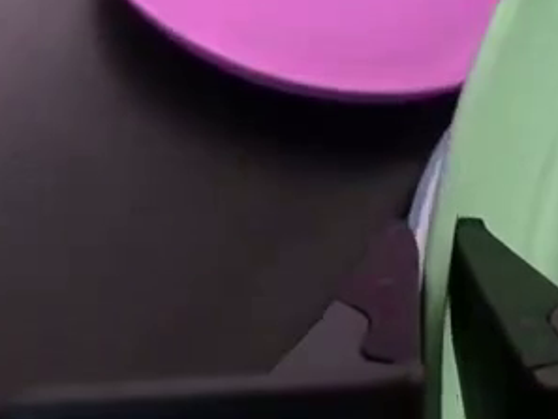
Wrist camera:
1. quick check: point (425, 130) or point (406, 324) closer to cam?
point (406, 324)
2. distance camera point (337, 248)
(Unit: metres) Leave out the unit.
0.194
3. please estimate depth for point (294, 232)
(Unit: metres) Leave out the unit.
0.195
4. how far away is point (47, 149) from the camera in this shot
(Unit: metres) Leave out the unit.
0.199
